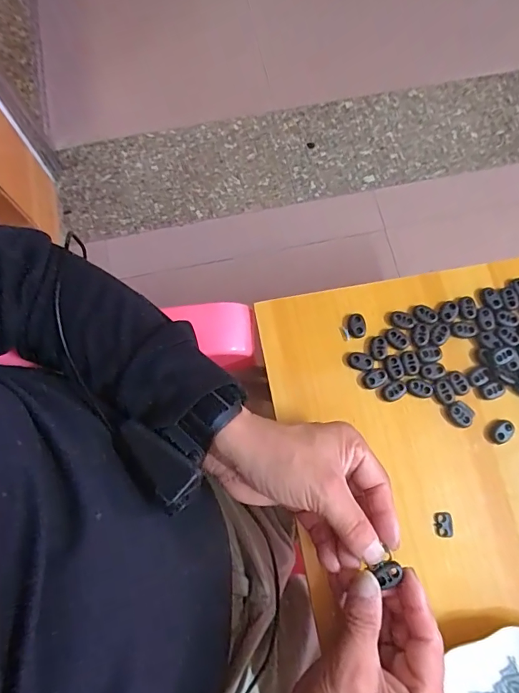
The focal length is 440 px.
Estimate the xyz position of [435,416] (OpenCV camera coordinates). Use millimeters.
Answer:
(148, 59, 375)

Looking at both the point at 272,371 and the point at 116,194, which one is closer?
the point at 272,371

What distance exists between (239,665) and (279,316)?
0.294 m

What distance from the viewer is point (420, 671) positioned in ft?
0.886

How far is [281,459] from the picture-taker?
286 mm

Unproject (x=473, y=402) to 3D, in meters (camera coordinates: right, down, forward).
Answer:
(0.181, 0.047, 0.376)

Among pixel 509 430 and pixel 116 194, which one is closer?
pixel 509 430

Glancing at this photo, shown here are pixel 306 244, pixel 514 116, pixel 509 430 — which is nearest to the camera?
pixel 509 430

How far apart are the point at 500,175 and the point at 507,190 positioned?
0.131 ft

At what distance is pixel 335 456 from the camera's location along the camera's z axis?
30.2cm

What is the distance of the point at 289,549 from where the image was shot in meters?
0.434

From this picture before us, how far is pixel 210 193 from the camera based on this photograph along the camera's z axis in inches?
38.80

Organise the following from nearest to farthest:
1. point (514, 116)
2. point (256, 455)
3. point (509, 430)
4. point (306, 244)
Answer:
point (256, 455), point (509, 430), point (306, 244), point (514, 116)

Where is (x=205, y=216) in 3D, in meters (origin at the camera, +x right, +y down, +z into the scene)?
(-0.119, -0.286, 0.971)

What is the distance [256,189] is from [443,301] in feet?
2.267

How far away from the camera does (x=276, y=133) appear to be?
1035 mm

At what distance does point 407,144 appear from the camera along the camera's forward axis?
41.01 inches

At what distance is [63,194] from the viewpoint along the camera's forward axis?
97.1 centimetres

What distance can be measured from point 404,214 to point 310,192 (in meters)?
0.214

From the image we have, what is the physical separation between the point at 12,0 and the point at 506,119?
1.165 m

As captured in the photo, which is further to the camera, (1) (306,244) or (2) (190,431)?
(1) (306,244)

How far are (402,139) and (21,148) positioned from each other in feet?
2.672

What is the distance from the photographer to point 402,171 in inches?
40.30
